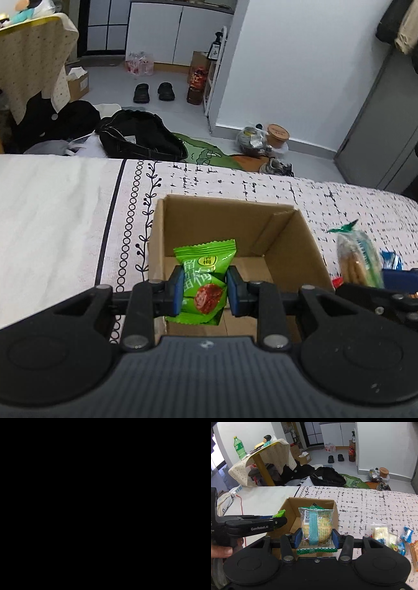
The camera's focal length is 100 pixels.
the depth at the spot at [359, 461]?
1110 millimetres or so.

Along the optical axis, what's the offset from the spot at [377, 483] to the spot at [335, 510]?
I'd say -771 millimetres.

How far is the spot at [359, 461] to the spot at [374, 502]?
It comes to 1037 millimetres.

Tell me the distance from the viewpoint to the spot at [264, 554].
The depth is 54 millimetres.

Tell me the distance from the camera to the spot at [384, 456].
Roughly 902 millimetres.

